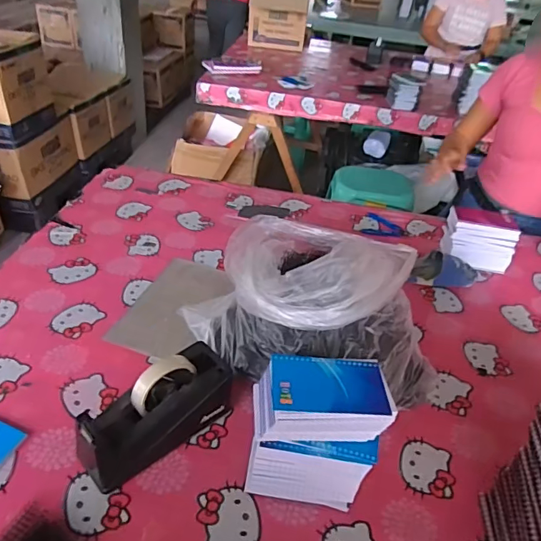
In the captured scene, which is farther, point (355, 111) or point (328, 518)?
point (355, 111)

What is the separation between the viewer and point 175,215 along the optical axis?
1.135 metres

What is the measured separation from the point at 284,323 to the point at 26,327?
0.456 metres

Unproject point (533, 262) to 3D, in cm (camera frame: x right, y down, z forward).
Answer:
(62.9, -1.9, 111.7)

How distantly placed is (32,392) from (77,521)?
223mm

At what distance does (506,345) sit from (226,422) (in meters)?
0.545

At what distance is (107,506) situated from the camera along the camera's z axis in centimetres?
56.9

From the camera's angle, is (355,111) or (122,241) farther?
(355,111)

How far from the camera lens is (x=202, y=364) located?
25.41 inches

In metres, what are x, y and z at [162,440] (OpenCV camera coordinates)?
(-0.140, 0.221, 0.608)

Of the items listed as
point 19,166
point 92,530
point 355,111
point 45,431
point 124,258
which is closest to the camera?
point 92,530

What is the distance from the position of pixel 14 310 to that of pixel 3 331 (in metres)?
0.054

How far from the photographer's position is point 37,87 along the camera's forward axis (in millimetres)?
2391

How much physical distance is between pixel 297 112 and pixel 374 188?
51.9cm

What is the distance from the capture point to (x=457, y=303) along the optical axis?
3.159ft

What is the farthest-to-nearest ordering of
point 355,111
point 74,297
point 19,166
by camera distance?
point 19,166, point 355,111, point 74,297

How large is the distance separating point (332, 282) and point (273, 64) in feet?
7.537

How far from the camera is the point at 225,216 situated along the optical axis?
3.756 ft

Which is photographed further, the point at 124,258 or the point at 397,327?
the point at 124,258

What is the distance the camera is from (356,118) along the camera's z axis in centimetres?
207.5

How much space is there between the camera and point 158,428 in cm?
59.6

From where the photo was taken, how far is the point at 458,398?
0.760m

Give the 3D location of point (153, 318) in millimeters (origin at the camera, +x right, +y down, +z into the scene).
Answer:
(-208, 86, 830)
